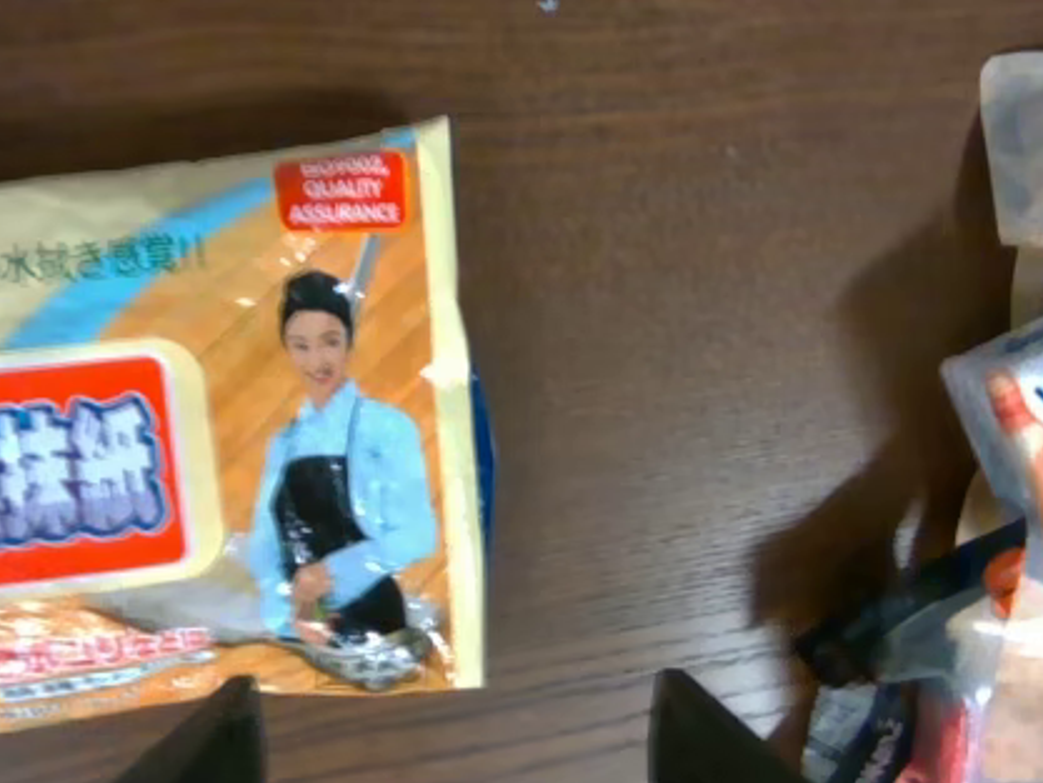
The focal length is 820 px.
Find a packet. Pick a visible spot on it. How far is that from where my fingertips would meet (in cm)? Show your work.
Where the fingertips would meet: at (453, 716), depth ~ 9.5 cm
Packet: at (68, 451), depth ~ 16.1 cm
Ahead = object depth - fingertip depth = 16.1 - 9.5 = 6.6 cm
Right of the fingertips ~ -7.7 cm
Down from the fingertips ~ -2.9 cm
Straight-line distance = sqrt(ahead**2 + right**2 + down**2) = sqrt(6.6**2 + (-7.7)**2 + (-2.9)**2) = 10.5 cm
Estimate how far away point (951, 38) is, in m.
0.233
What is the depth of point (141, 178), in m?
0.163
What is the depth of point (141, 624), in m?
0.172
